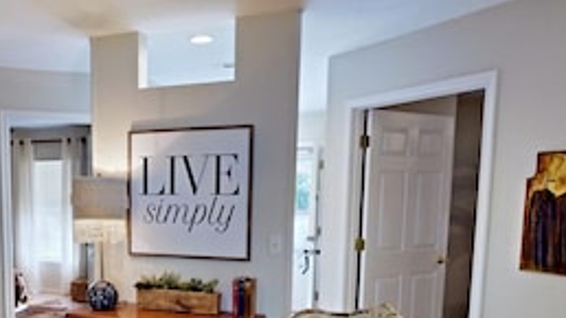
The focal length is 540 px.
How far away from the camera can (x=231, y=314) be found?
121 inches

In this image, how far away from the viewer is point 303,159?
6510mm

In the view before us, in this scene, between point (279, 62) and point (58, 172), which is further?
point (58, 172)

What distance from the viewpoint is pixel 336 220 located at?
4282 millimetres

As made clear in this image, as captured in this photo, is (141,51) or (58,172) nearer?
(141,51)

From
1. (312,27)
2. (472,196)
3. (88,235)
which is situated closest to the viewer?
(88,235)

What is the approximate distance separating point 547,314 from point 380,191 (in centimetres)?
142

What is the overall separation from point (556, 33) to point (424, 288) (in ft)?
6.91

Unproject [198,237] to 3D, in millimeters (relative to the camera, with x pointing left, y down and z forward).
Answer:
(515, 476, 3218)

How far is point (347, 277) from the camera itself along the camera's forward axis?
4.14m

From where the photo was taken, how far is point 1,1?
2.68m

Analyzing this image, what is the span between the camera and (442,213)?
4.72 m

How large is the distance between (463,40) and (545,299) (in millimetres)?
1484

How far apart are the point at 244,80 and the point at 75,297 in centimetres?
375

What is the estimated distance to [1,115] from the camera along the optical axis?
12.8ft

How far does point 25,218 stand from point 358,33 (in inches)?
185

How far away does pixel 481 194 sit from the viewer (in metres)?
3.40

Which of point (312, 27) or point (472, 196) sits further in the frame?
point (472, 196)

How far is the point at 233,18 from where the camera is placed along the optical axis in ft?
10.8

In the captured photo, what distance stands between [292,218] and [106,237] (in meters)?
1.11

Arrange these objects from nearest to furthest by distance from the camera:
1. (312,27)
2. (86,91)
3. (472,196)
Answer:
1. (312,27)
2. (86,91)
3. (472,196)

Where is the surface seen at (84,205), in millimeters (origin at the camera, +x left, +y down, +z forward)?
(1167, 258, 3015)

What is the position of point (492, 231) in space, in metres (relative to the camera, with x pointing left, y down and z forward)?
(-1.09, 0.43, 3.35)
